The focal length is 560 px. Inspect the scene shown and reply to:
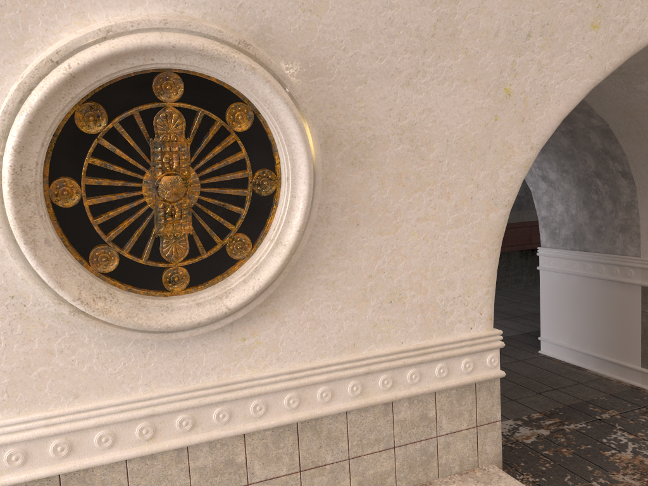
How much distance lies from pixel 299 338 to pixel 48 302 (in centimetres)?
105

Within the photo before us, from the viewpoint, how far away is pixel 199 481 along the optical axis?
2.44 m

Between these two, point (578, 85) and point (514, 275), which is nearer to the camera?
point (578, 85)

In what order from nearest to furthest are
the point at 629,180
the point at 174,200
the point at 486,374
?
1. the point at 174,200
2. the point at 486,374
3. the point at 629,180

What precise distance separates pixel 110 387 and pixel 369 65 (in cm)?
167

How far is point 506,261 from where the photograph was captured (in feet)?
43.8

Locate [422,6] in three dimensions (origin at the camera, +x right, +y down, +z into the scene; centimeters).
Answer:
(38, -92, 219)

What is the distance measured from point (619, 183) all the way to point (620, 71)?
4.63 feet

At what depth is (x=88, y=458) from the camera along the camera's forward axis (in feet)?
7.40

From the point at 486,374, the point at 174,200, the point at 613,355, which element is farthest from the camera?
the point at 613,355

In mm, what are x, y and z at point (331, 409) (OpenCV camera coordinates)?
(34, 783, 2636)

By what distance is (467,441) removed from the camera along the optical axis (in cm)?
297

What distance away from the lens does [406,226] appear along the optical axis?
2659mm

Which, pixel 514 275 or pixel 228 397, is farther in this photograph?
pixel 514 275

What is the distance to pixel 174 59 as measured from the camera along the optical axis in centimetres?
190

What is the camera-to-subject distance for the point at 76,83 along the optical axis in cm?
183

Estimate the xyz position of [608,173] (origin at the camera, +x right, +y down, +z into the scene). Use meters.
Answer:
(2.69, -0.65, 5.30)

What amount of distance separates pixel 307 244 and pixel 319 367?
1.94 ft

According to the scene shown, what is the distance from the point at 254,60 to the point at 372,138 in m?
0.64

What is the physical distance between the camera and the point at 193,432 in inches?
95.0

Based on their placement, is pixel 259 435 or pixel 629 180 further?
pixel 629 180

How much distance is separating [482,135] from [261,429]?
1.69m

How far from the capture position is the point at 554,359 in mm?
6218
